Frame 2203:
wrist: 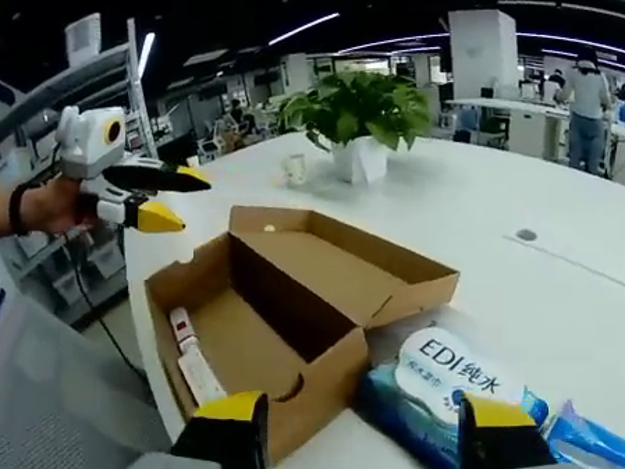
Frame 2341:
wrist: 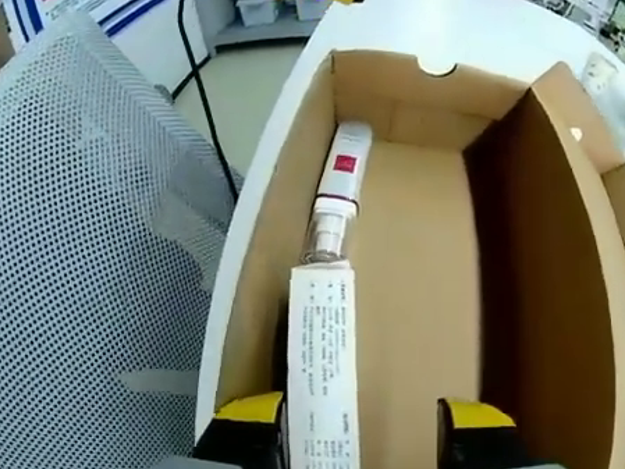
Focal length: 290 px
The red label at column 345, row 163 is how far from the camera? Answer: ~20.1 cm
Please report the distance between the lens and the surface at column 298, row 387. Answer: ~9.3 cm
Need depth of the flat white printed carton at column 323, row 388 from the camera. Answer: ~9.3 cm
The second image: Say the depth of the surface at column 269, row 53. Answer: ~189.4 cm
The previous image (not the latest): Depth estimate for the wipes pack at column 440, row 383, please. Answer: ~17.9 cm
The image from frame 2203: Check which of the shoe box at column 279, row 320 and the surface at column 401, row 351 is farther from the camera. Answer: the shoe box at column 279, row 320
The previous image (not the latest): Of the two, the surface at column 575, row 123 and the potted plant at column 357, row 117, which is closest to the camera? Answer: the potted plant at column 357, row 117
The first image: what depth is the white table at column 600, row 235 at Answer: ~36.0 cm
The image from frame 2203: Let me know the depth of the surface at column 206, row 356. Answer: ~33.5 cm
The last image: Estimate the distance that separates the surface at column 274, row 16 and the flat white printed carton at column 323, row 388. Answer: ~254.8 cm
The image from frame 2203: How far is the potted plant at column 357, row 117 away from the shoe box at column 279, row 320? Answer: ~49.4 cm
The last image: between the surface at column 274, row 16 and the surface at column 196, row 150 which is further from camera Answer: the surface at column 274, row 16
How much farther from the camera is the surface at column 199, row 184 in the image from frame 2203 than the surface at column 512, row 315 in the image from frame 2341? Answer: 18.6 cm
